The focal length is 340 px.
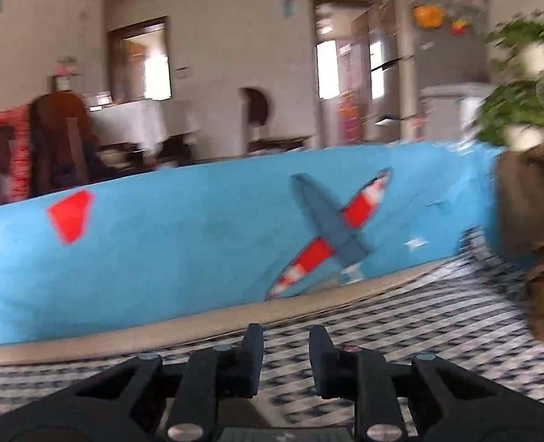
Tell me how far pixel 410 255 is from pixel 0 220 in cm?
53.1

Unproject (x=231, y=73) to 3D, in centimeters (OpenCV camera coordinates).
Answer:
(-48.2, -174.2, 370.3)

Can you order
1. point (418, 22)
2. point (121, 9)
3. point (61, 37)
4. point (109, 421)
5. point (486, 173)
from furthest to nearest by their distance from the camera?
point (121, 9), point (61, 37), point (418, 22), point (486, 173), point (109, 421)

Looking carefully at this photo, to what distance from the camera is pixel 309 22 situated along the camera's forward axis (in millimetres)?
3523

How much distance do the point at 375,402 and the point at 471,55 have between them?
2.194m

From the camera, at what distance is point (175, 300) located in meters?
0.358

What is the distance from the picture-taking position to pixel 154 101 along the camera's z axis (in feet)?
5.610

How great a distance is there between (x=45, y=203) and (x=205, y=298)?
0.228m

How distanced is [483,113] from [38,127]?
1.888 m

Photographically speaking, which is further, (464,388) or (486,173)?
(486,173)

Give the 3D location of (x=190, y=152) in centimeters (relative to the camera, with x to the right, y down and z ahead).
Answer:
(-64.4, -54.6, 260.1)

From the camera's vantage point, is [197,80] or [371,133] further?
[197,80]

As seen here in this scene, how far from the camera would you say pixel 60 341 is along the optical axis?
1.056ft

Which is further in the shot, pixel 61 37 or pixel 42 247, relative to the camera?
pixel 61 37

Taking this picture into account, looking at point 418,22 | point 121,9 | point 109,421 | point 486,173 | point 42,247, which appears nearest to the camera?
point 109,421

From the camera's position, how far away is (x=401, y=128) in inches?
73.67

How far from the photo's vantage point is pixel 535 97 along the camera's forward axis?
0.954 metres

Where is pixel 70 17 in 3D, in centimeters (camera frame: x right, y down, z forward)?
(-172.2, -178.9, 212.7)

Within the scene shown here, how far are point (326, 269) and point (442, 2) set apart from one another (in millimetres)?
1982

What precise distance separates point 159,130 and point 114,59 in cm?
269.3

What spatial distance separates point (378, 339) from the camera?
306 millimetres

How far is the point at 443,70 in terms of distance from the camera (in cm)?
165.3

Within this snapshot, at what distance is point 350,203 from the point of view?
402 millimetres
